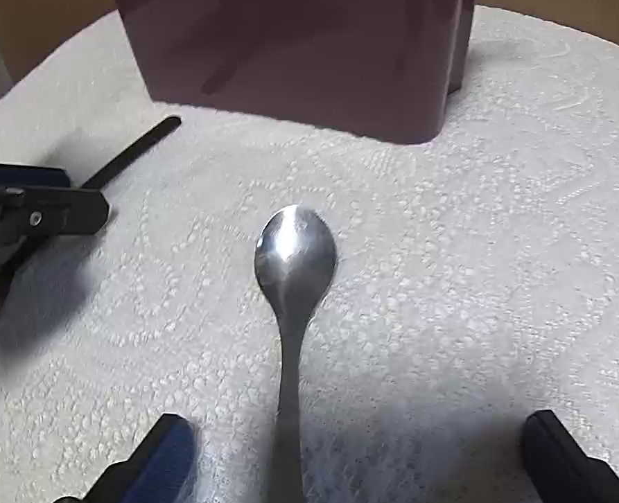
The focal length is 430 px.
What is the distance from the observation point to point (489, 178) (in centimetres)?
16.6

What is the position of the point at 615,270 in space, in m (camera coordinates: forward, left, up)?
(0.130, -0.114, -0.004)

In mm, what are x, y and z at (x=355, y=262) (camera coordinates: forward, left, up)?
(145, -16, -4)

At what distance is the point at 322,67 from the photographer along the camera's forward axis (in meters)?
0.171

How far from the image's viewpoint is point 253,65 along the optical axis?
18.6 centimetres

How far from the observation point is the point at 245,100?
0.205 m

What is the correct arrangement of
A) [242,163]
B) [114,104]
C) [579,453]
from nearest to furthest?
[579,453] → [242,163] → [114,104]

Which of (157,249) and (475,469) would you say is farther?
(157,249)

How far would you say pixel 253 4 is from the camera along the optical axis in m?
0.159

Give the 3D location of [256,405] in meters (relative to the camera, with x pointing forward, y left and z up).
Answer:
(0.118, 0.016, -0.044)

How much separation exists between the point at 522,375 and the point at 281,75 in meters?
0.158

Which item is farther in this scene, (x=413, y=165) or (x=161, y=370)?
(x=413, y=165)

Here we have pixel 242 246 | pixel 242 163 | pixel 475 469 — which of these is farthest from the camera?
pixel 242 163

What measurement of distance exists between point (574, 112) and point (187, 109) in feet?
0.706

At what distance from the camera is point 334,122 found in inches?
7.54

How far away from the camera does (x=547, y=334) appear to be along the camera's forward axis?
0.391ft

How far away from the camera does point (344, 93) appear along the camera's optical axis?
17.6 centimetres

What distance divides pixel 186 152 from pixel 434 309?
138mm

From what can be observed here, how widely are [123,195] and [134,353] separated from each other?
0.275 feet

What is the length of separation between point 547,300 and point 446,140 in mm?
90

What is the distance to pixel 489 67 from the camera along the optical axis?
22.9cm

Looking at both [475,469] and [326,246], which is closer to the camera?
[475,469]

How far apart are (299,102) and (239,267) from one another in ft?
0.289
